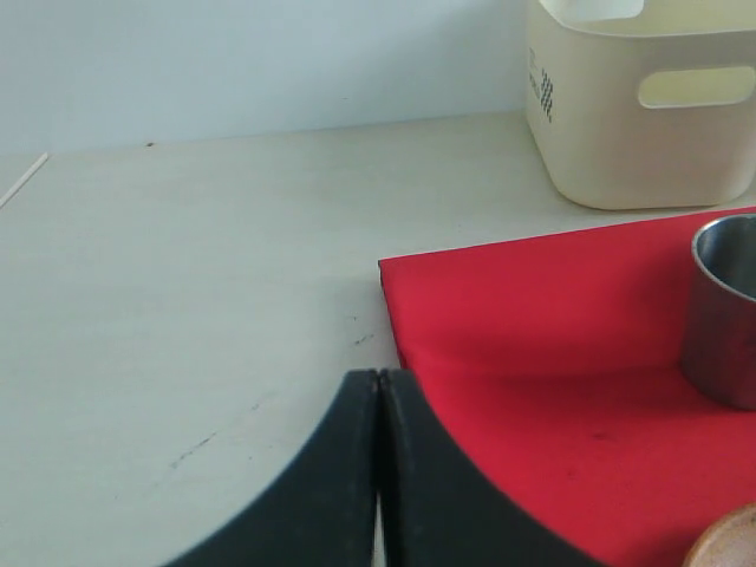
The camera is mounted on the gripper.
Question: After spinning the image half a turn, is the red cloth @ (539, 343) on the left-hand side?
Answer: Yes.

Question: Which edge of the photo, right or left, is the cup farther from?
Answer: Left.

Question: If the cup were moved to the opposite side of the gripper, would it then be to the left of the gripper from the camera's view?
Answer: Yes.

